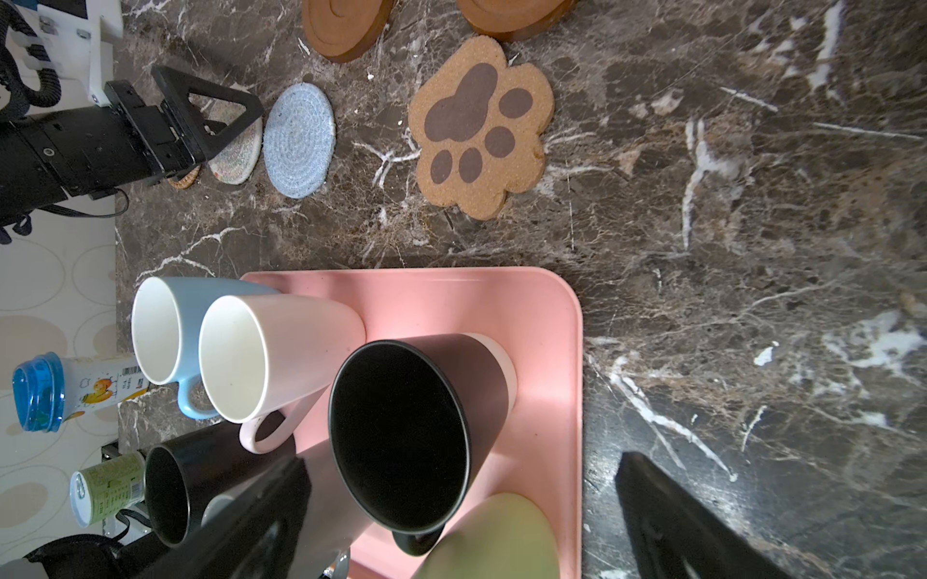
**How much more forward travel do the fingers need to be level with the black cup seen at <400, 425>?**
9.6 cm

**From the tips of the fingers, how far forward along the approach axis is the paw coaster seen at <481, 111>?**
21.0 cm

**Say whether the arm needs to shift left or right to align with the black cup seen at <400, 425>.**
Left

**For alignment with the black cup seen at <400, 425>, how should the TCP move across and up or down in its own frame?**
Left by 4.0 cm / down by 8.9 cm

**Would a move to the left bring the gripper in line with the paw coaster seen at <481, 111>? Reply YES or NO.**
NO

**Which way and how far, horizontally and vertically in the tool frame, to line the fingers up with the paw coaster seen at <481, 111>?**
Right by 1.7 cm / up by 8.8 cm

